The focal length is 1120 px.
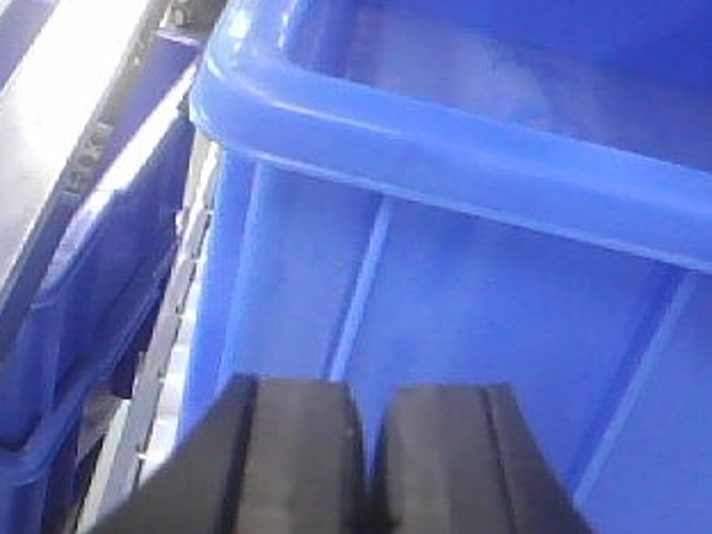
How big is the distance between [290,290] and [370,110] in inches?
2.17

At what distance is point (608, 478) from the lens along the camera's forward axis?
29.3cm

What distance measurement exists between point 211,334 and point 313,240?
0.057 metres

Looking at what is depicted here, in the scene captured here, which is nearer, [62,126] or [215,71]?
[215,71]

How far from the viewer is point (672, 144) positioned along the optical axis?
63.5 centimetres

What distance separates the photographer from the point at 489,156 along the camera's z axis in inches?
8.92

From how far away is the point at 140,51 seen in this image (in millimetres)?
570

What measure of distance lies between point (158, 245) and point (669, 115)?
53.2cm

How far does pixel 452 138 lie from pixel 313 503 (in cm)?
14.2

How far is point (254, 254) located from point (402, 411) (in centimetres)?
15.1

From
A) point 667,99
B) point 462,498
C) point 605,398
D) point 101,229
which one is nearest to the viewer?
point 462,498

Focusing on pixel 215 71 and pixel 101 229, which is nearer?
pixel 215 71

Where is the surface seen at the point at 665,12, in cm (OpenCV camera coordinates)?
(18.9, -15.5, 67.9)

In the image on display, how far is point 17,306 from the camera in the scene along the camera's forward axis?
39.4 centimetres

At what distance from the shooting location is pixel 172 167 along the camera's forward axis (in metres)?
0.981

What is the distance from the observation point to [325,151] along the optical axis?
22.6 centimetres

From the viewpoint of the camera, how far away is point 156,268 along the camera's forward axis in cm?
102.7

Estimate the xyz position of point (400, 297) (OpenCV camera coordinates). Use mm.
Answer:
(11, 7, 261)

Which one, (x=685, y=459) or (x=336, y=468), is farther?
(x=685, y=459)

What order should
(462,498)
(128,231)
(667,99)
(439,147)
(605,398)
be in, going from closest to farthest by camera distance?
(462,498), (439,147), (605,398), (667,99), (128,231)

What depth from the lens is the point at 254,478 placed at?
0.099 metres

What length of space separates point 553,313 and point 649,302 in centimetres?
2.1

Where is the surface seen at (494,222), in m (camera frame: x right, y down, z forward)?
(0.030, -0.010, 0.244)
